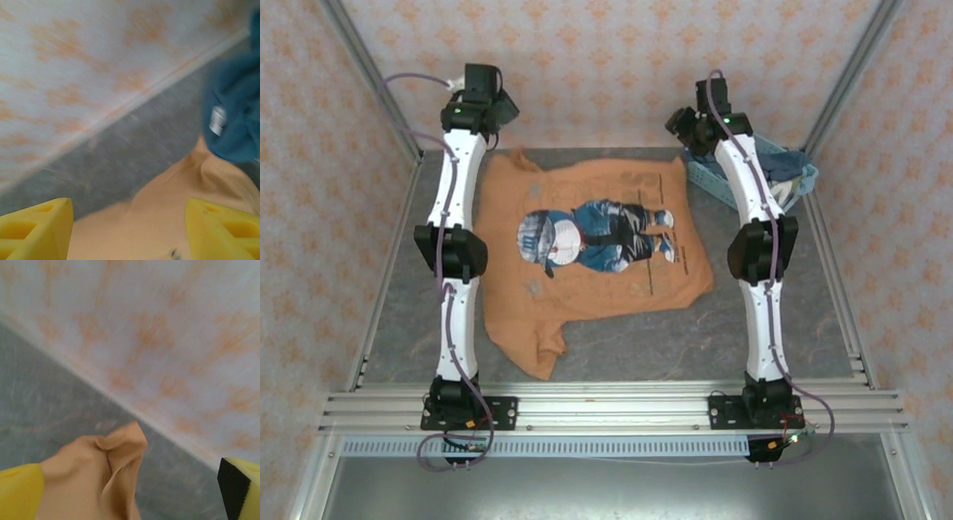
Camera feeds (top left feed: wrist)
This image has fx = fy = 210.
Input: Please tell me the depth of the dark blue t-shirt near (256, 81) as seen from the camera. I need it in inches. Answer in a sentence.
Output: Seen from the camera, the dark blue t-shirt near (256, 81) lies at a depth of 5.5 inches.
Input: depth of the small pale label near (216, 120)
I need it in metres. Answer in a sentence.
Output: Measured from the camera, the small pale label near (216, 120) is 0.156 metres away.
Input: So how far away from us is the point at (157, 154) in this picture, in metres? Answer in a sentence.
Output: Looking through the camera, the point at (157, 154) is about 0.305 metres away.
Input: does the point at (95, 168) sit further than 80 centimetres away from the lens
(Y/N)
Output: N
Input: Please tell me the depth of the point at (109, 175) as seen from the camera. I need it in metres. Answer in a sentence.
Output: From where the picture was taken, the point at (109, 175) is about 0.350 metres away.
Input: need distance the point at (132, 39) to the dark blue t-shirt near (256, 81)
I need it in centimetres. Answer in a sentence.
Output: The direct distance between the point at (132, 39) and the dark blue t-shirt near (256, 81) works out to 14.0 centimetres.
